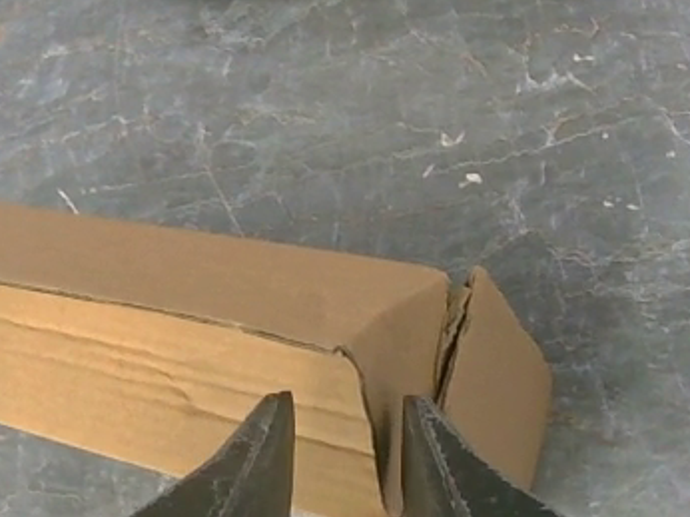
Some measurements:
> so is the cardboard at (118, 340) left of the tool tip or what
yep
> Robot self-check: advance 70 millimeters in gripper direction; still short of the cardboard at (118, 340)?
nope
